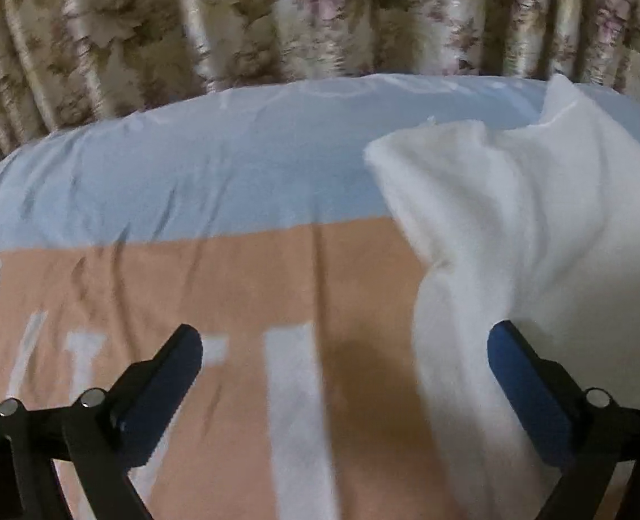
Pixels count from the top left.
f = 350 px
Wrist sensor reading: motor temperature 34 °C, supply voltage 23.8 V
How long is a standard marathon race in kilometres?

About 42.2 kilometres

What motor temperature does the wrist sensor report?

The motor temperature is 34 °C.

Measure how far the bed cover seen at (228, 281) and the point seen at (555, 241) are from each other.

about 17.6 cm

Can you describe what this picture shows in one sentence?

A gripper with two dark fingers is over an orange and blue fabric surface with pale markings, with a crumpled white cloth on the right and floral fabric behind.

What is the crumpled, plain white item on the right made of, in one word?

Cloth

